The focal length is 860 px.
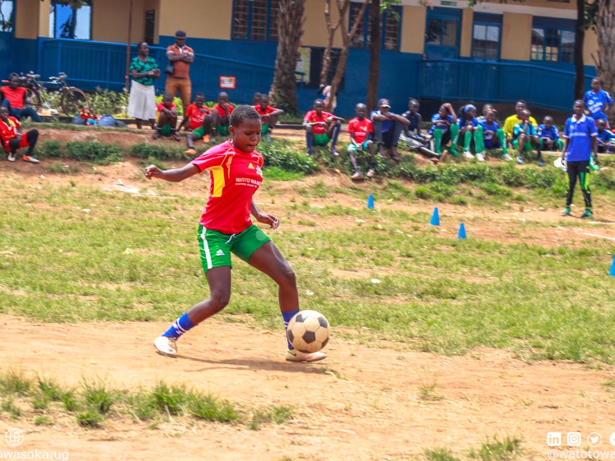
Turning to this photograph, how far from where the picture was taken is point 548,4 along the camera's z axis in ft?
104

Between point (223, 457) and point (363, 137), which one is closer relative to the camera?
point (223, 457)

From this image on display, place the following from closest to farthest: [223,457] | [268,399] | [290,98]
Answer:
[223,457]
[268,399]
[290,98]

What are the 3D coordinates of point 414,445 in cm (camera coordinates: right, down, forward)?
(68, 136, 547)

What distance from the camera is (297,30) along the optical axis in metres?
24.9

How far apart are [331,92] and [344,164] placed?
150 inches

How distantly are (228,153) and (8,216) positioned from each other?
7.32m

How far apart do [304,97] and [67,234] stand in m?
17.0

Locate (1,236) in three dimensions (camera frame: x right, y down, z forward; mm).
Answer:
(-4176, 85, 11752)

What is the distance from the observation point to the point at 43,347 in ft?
23.2

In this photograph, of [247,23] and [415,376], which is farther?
[247,23]

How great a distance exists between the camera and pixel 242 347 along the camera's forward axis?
25.3ft

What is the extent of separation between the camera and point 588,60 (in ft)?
108

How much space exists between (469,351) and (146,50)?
13.9 meters

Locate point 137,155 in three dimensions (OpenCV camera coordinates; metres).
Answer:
(-3.54, -1.56, 17.93)

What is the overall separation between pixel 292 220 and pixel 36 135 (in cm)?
572

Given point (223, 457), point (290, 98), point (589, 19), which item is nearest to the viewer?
point (223, 457)

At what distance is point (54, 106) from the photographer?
21.5 m

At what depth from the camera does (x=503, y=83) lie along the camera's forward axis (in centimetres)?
2958

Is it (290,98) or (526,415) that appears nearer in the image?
(526,415)

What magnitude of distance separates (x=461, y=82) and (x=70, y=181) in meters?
16.7

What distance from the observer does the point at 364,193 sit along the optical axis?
59.4 feet

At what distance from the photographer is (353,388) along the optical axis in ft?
21.5
